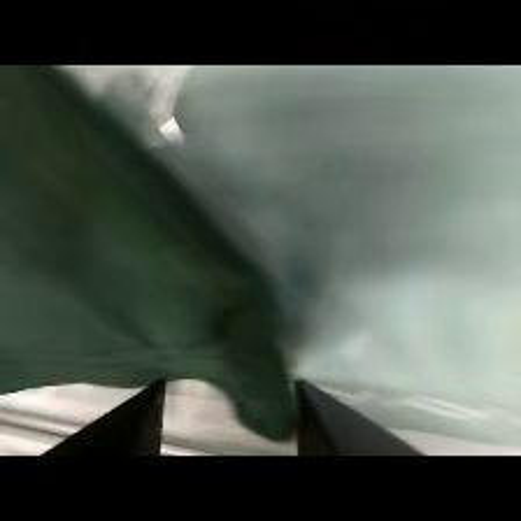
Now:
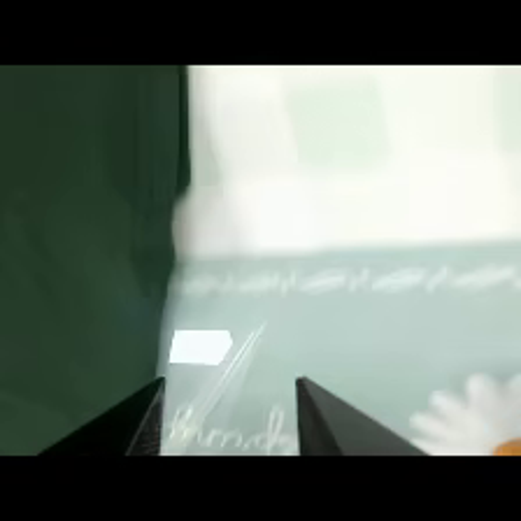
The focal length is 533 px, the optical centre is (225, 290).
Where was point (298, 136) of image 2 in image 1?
out of view
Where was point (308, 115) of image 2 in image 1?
out of view
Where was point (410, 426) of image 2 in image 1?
out of view
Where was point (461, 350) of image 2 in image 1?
out of view
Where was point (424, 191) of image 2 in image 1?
out of view
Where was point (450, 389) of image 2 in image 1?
out of view
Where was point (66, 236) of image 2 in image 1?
out of view
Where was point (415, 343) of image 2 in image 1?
out of view
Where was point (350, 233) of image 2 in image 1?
out of view
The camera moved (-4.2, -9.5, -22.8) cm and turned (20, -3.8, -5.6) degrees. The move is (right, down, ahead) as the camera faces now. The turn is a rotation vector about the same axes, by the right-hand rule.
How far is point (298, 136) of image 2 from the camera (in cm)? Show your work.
Match in image 1: out of view, so can't triangulate
Depth by eye ≈ 23.9 cm
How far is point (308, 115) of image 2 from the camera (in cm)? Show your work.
Match in image 1: out of view, so can't triangulate
Depth by eye ≈ 23.3 cm
